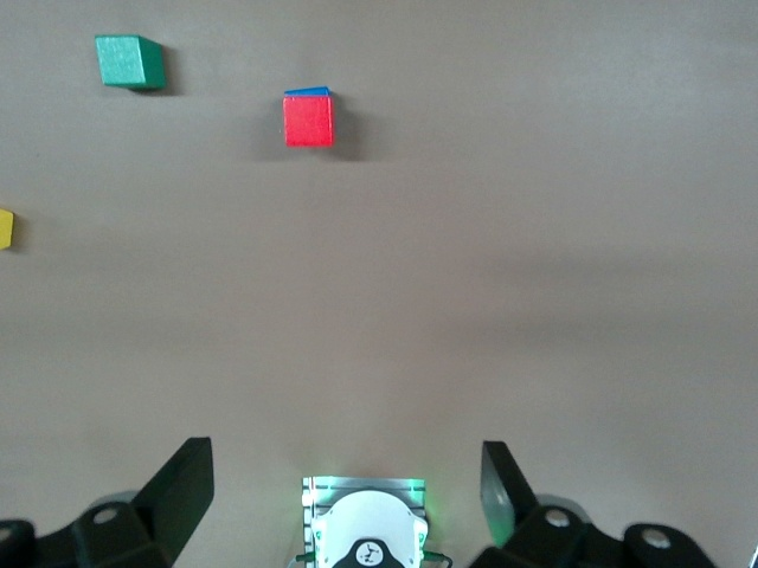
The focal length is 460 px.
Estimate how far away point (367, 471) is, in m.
0.722
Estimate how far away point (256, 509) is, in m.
0.743
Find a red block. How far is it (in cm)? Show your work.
Position in the image: (309, 124)
Endpoints: (308, 96), (308, 146)
Size in pixels = 146 - 96 = 50 px
Actual size ≈ 5.1 cm
Distance from the camera = focal length * actual size / size in pixels = 460 * 5.1 / 50 = 46.9 cm
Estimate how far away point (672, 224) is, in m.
0.604
